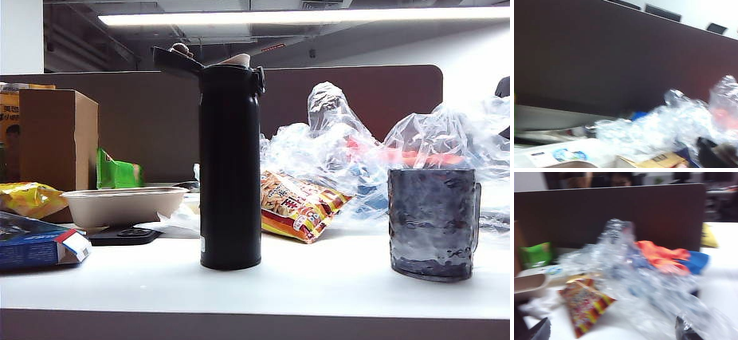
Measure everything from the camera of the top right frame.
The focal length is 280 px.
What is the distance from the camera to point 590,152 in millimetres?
612

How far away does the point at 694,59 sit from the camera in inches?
31.95

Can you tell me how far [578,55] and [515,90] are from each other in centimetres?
17.1

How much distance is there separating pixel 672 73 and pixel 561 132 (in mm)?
345

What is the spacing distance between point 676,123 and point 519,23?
417 mm

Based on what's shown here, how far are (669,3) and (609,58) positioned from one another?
3.404 metres

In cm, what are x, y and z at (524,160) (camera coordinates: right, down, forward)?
(-18.1, 13.9, 53.8)

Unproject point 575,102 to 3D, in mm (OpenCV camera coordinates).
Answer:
(-132, 51, 781)

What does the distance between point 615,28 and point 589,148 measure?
305 millimetres

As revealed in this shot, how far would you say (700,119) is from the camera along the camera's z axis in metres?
0.579

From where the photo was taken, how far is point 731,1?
12.607ft

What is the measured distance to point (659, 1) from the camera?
394.9cm

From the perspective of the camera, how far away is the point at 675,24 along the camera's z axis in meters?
0.768

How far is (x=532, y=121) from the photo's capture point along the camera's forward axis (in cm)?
73.8

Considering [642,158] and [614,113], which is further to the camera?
[614,113]

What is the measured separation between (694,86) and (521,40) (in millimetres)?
472

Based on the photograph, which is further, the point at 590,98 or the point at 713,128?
the point at 590,98

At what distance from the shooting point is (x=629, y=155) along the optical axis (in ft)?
1.941

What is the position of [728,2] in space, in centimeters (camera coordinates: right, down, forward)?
(140.6, -112.6, 385.0)

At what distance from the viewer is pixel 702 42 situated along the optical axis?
80.0 cm
